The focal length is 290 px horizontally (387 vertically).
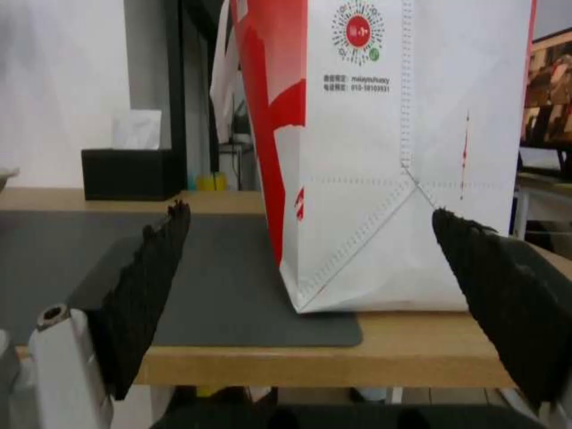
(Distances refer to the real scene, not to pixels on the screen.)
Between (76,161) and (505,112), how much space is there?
3.366 ft

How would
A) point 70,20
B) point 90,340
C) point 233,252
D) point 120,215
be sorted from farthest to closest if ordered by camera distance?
point 70,20, point 120,215, point 233,252, point 90,340

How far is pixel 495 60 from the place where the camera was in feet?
0.820

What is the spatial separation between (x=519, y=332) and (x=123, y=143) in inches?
33.66

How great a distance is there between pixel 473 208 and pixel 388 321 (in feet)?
0.364

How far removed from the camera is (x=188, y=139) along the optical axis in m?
1.162

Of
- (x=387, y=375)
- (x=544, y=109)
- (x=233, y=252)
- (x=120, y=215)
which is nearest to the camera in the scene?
(x=387, y=375)

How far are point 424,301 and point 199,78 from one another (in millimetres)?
1202

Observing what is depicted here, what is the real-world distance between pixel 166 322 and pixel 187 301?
0.110 ft

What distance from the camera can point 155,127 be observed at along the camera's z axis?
763 millimetres

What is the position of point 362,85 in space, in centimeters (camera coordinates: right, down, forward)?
(6.5, -8.7, 24.8)

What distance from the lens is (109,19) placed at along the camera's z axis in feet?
2.581

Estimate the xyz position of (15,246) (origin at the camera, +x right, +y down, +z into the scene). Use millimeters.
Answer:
(-410, 30, 426)

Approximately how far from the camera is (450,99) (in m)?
0.251

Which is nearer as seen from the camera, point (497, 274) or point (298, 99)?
point (497, 274)

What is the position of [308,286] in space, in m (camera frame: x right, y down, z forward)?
(0.020, 0.048, 0.270)

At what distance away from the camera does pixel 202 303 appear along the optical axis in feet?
1.000

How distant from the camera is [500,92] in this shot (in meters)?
0.254

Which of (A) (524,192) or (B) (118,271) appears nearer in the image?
(B) (118,271)

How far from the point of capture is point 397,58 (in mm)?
247

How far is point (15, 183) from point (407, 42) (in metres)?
1.119

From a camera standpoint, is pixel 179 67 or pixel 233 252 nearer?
pixel 233 252

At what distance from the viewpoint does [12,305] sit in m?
0.298
